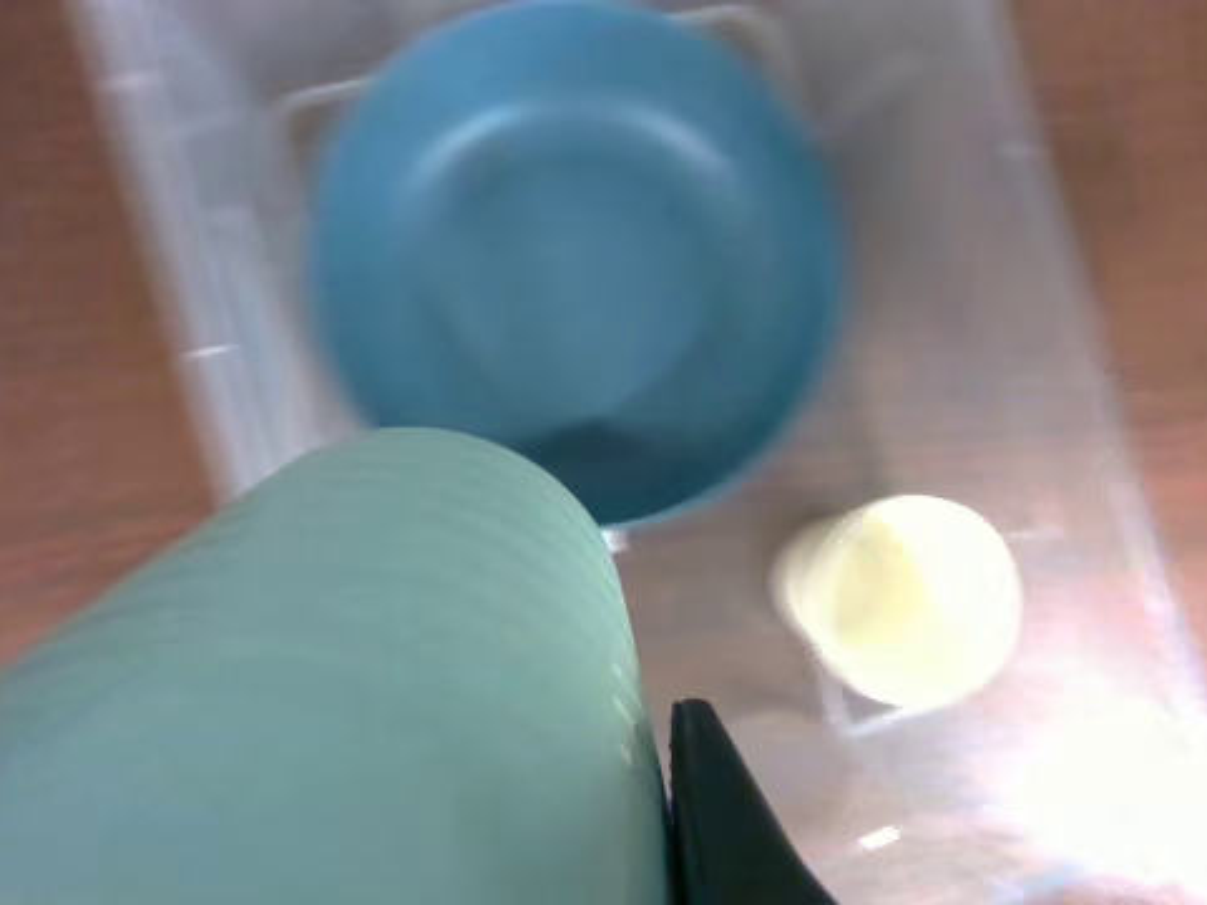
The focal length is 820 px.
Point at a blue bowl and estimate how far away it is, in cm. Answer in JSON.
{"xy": [574, 252], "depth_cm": 36.5}
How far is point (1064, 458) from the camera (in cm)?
42.2
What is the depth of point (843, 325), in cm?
40.8
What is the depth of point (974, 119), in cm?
42.8
